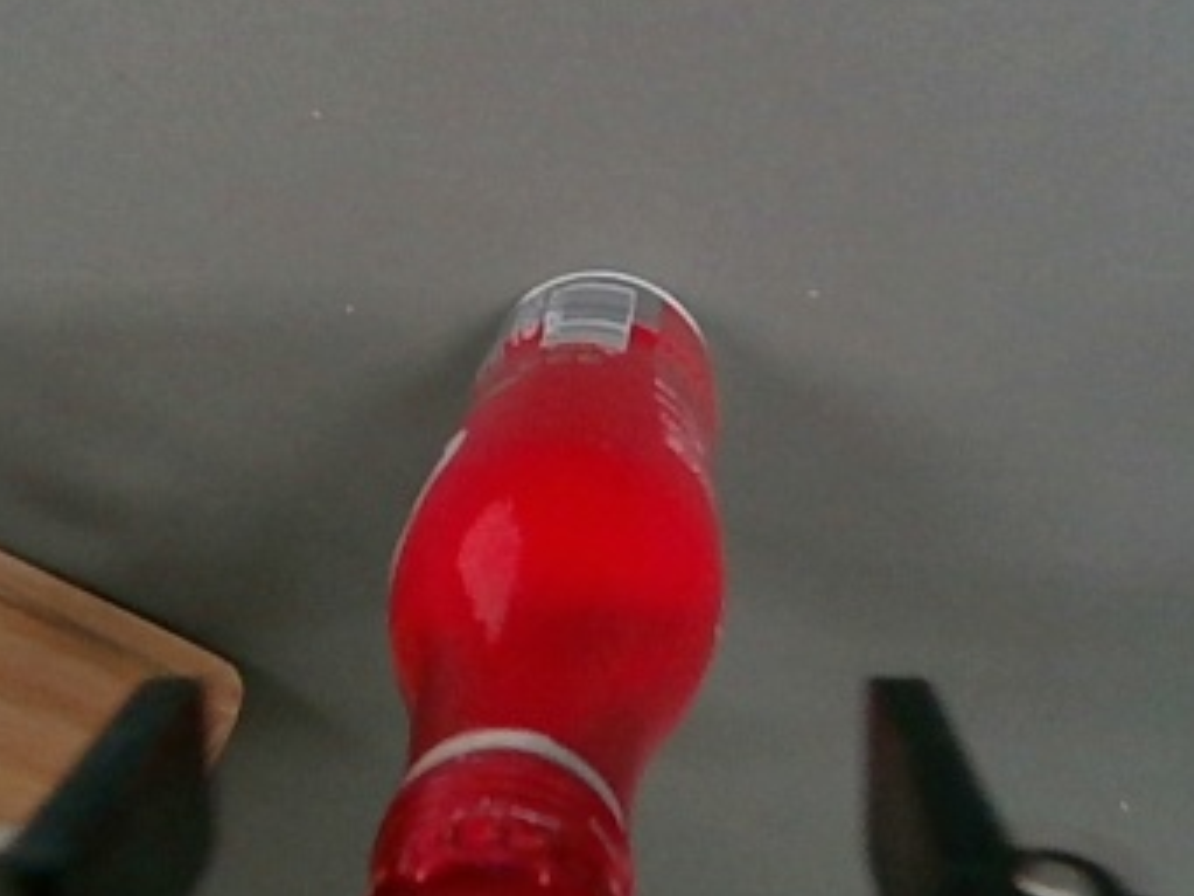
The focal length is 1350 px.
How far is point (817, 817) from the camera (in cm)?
34.3
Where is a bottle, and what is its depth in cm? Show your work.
Position in the image: (547, 614)
Endpoints: (389, 627), (685, 712)
Apparent size = √((685 - 389)² + (712 - 627)²) = 308 px
Physical size ≈ 4.2 cm
Depth = focal length · physical size / apparent size = 1350 · 4.2 / 308 = 18.4 cm
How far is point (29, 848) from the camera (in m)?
0.11
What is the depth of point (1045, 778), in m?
0.34
